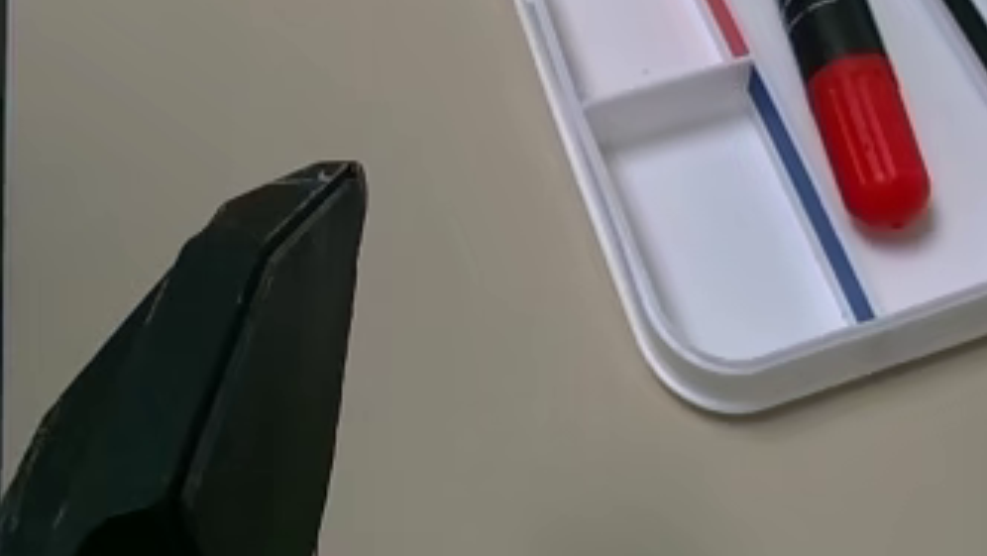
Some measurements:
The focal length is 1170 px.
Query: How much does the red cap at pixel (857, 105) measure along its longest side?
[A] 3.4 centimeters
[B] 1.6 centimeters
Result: A
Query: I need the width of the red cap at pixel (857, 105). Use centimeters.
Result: 1.5 centimeters.
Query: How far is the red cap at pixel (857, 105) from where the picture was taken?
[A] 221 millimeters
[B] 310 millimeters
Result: A
